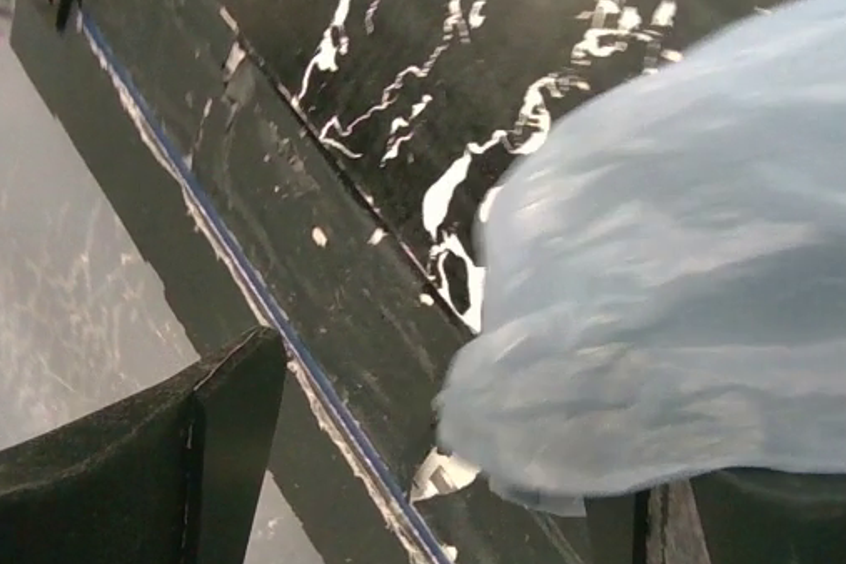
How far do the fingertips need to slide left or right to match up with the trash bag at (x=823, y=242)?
right 7.7 cm
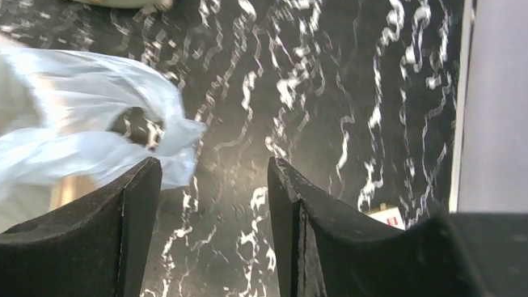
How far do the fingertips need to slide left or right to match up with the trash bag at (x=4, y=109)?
left 16.5 cm
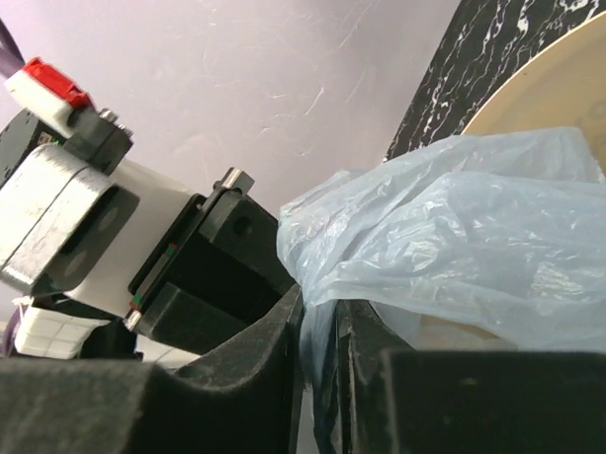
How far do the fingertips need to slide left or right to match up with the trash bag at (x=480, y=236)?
right 5.4 cm
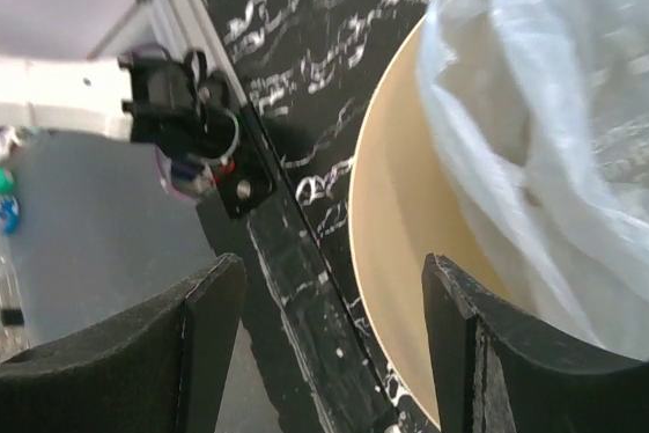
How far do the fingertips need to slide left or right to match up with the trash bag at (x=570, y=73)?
right 8.1 cm
